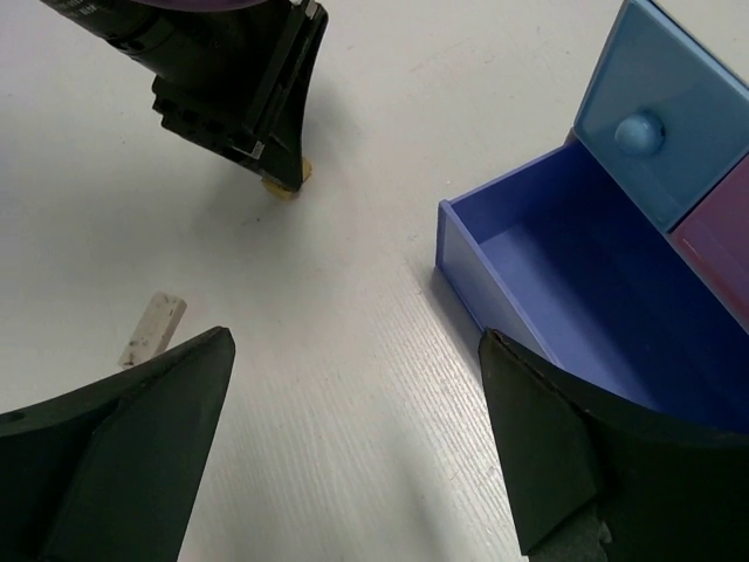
Right now, the round knob @ (637, 137) is 5.9 inches from the gripper tips.
